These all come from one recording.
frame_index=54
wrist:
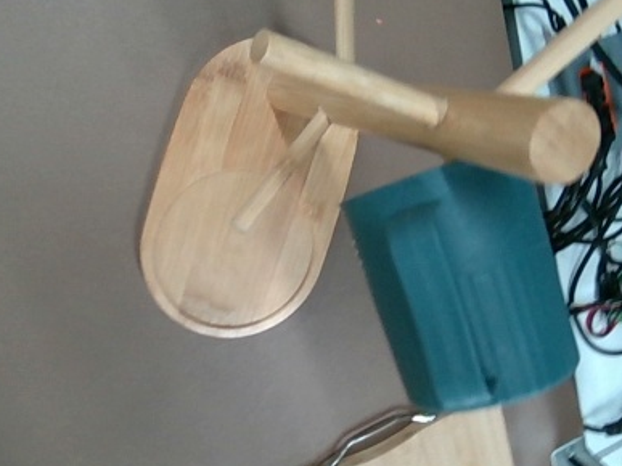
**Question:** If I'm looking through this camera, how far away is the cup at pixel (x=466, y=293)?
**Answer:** Around 23.2 centimetres.

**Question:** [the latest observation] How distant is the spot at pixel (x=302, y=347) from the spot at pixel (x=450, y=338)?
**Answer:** Around 28.8 centimetres.

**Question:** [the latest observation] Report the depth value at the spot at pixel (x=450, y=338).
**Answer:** Around 23.2 centimetres.

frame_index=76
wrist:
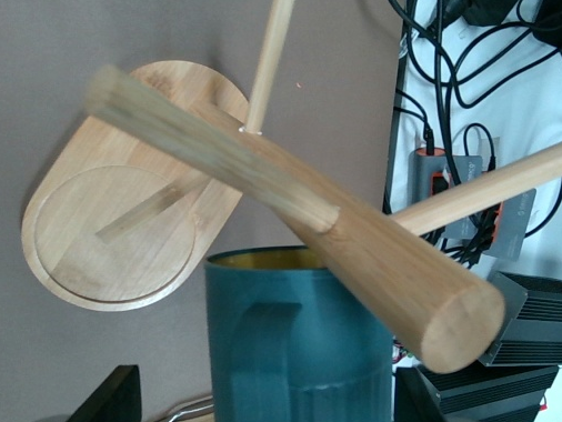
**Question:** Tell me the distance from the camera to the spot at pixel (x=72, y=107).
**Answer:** Around 31.2 centimetres.

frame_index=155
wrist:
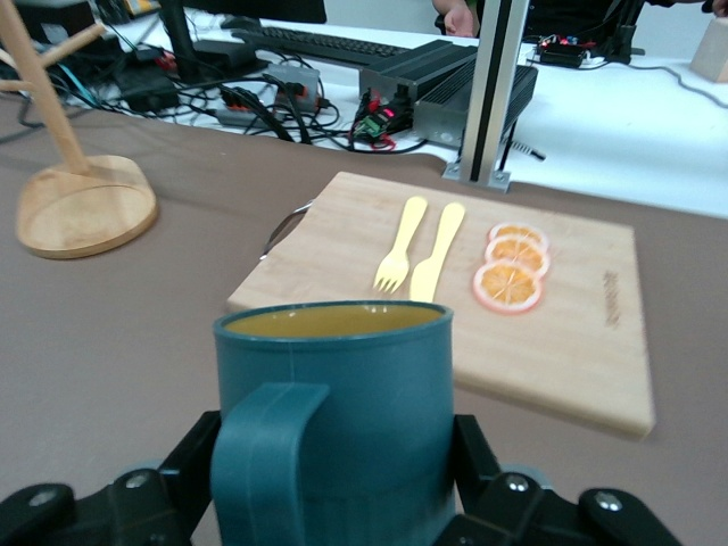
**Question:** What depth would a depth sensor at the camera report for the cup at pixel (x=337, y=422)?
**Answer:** Around 10.8 centimetres.

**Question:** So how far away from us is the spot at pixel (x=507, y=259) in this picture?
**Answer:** Around 39.9 centimetres.

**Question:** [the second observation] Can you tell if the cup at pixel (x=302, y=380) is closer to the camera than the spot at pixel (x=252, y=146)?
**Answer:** Yes.

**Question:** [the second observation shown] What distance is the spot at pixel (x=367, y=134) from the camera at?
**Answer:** Around 41.1 centimetres.

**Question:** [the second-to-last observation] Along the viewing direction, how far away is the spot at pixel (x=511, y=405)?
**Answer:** Around 62.1 centimetres.

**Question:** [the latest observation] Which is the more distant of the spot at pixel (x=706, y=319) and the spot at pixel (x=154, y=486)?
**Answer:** The spot at pixel (x=706, y=319).

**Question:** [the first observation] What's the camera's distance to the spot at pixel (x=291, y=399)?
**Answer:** Around 51.8 centimetres.

